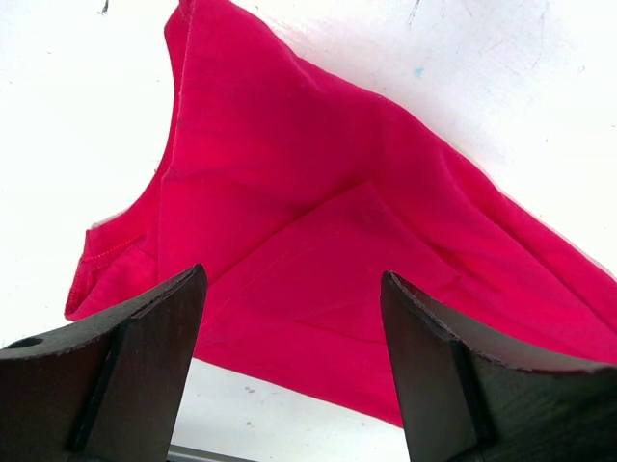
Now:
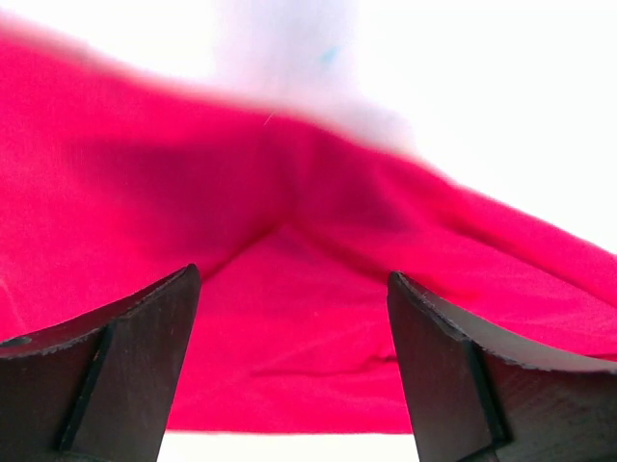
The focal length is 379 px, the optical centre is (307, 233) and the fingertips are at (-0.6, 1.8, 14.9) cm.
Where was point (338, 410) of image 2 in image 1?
[359, 383]
